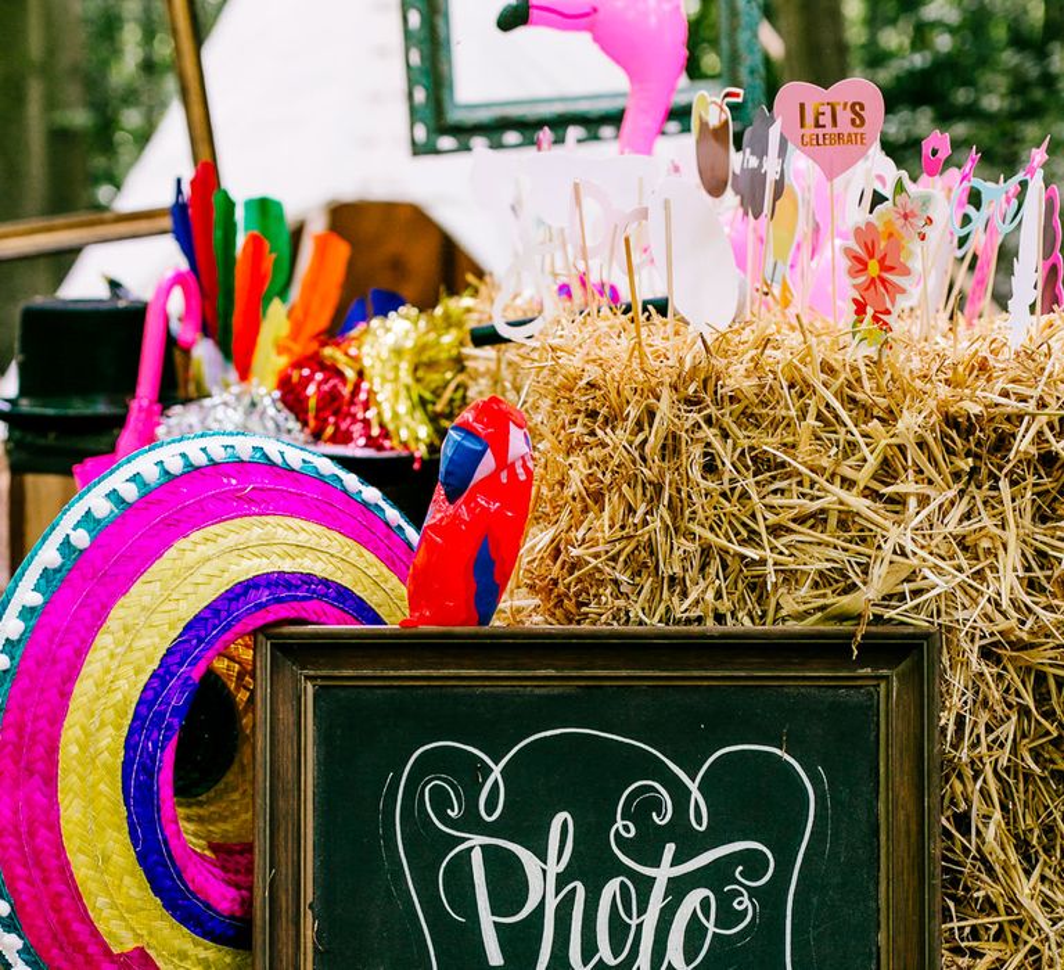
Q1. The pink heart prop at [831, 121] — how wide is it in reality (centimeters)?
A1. Around 10.2 cm.

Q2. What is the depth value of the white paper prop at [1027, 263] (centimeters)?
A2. Around 178.3 cm.

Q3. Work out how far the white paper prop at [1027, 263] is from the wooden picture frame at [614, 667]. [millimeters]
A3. Around 547 mm.

